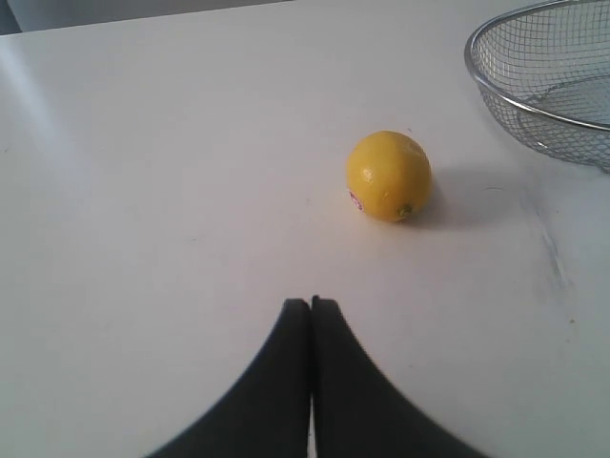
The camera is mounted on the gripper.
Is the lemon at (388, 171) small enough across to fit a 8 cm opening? yes
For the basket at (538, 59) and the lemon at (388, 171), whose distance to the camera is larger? the basket
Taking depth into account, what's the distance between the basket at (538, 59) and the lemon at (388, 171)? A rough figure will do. approximately 0.25 m
